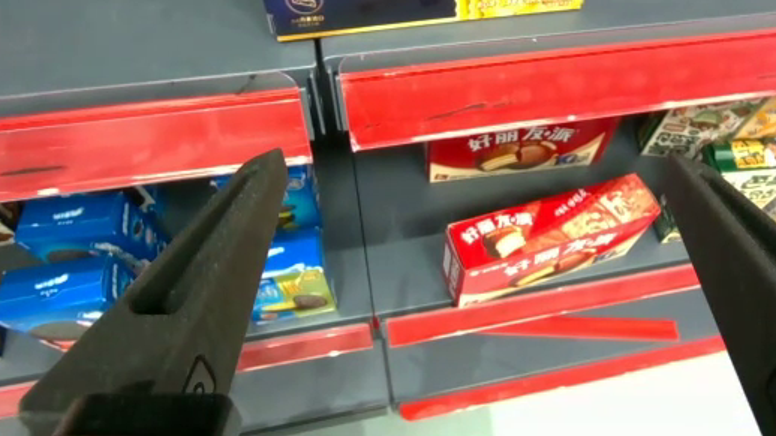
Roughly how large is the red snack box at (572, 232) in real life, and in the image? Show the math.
True size ~ 24.9 cm
Endpoints: (444, 268), (659, 209)
Size in the image = sqrt((659 - 444)**2 + (268 - 209)**2) = 223 px
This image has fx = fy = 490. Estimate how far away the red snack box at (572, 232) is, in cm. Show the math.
Distance from the camera = focal length * true size / size in the image = 490 * 24.9 / 223 = 54.7 cm
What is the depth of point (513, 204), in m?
0.64
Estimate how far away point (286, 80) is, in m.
0.24
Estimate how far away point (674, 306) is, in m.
0.93
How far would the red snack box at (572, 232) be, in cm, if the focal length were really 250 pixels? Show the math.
Distance from the camera = focal length * true size / size in the image = 250 * 24.9 / 223 = 27.9 cm
